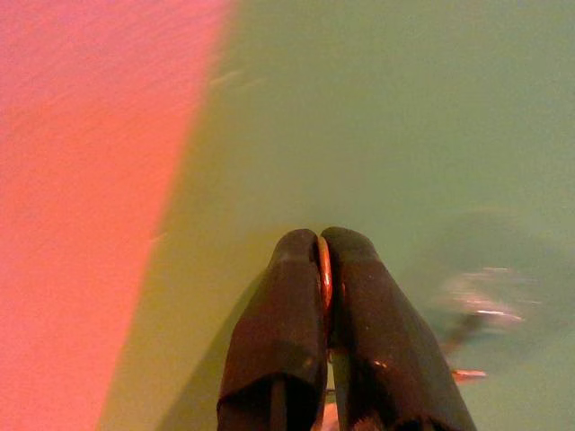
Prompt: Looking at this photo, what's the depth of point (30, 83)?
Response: Around 8.5 centimeters.

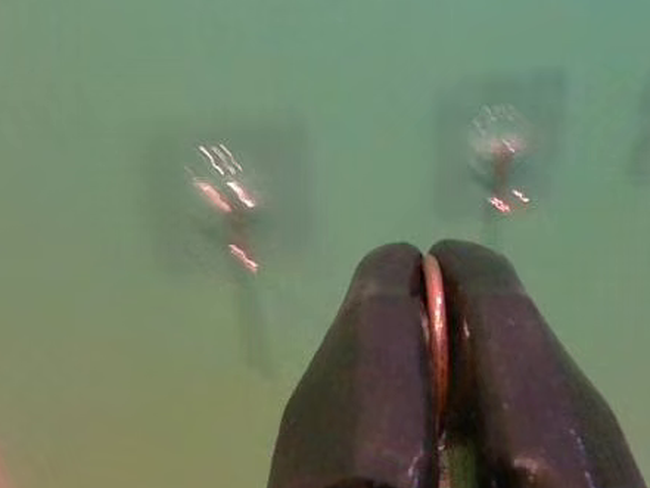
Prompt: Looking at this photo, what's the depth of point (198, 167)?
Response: Around 19.6 centimeters.

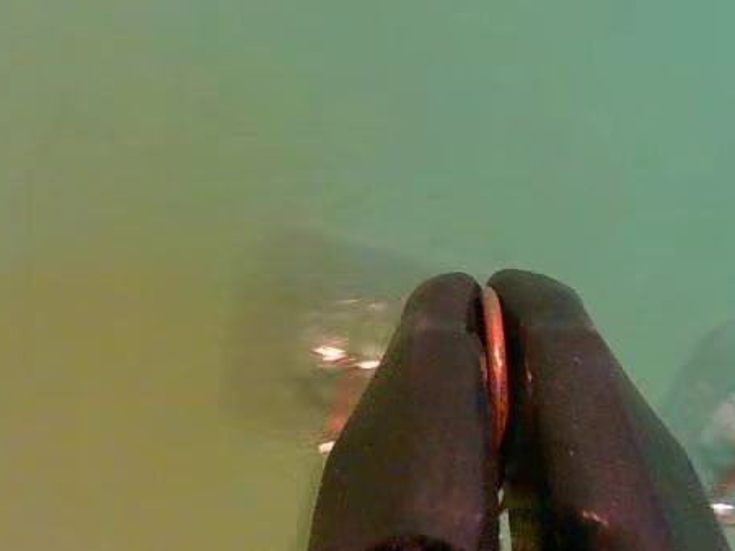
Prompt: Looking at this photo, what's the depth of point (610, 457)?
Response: Around 6.0 centimeters.

